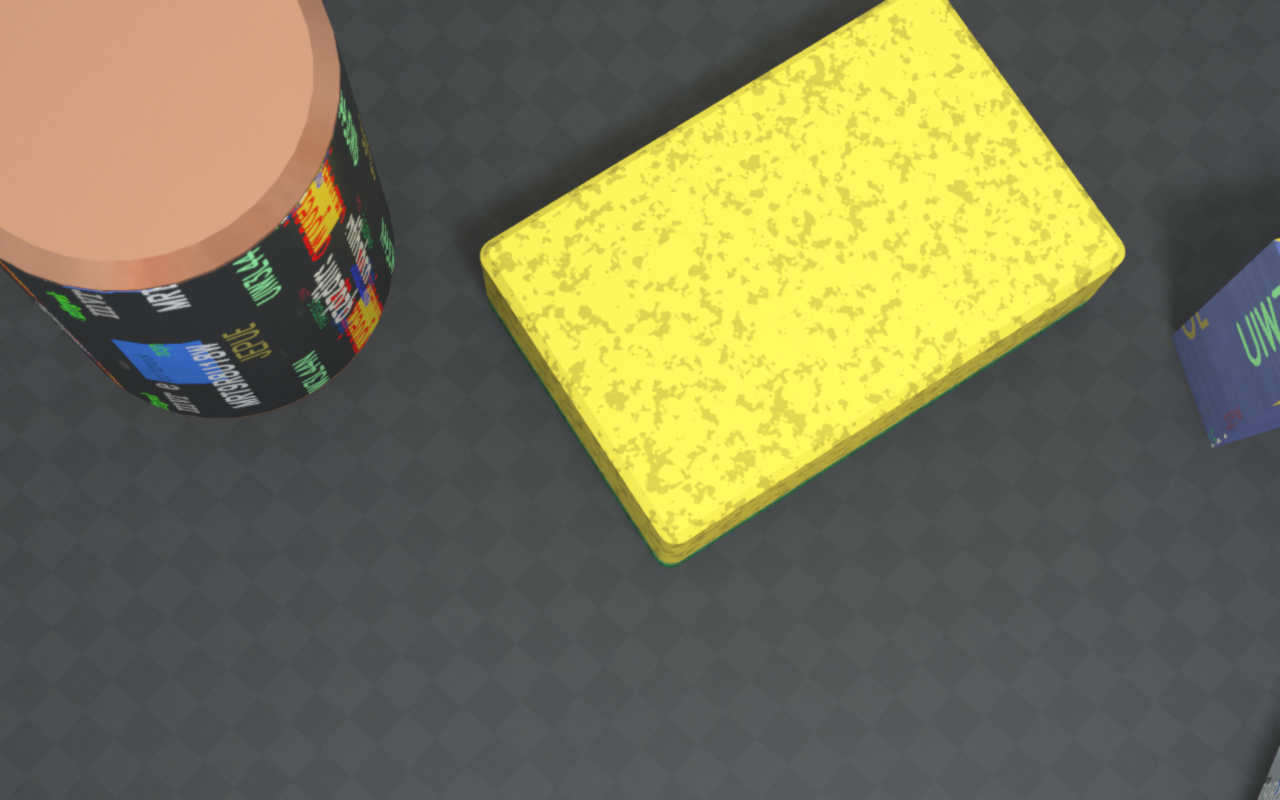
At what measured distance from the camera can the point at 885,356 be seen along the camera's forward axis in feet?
1.399

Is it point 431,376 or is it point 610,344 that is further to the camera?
point 431,376

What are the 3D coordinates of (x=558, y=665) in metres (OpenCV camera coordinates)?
(-0.017, 0.057, 0.447)

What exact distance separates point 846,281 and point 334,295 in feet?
0.343

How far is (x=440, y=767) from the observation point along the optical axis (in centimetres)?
44.2

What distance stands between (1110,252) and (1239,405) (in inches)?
1.67

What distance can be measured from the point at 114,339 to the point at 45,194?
43 millimetres

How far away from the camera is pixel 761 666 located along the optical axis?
0.448 meters

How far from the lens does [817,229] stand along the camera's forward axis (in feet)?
1.418

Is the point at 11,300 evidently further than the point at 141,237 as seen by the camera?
Yes

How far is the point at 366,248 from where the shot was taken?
420 millimetres

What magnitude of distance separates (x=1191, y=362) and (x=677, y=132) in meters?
0.125

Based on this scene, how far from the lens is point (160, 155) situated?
35.6cm

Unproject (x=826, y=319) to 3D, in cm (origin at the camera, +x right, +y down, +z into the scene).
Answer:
(3.8, -1.7, 42.8)

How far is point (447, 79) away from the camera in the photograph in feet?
1.564

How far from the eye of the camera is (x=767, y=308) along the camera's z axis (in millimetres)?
428
